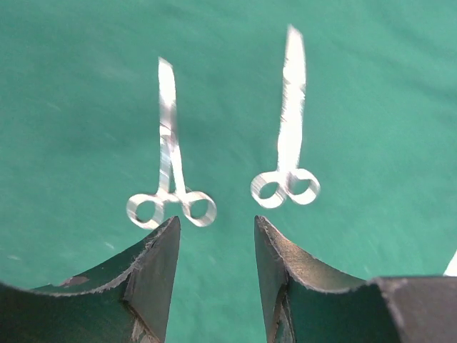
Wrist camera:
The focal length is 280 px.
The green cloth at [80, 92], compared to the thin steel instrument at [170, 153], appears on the left side in the image.
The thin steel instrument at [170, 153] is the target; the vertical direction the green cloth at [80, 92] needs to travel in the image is down.
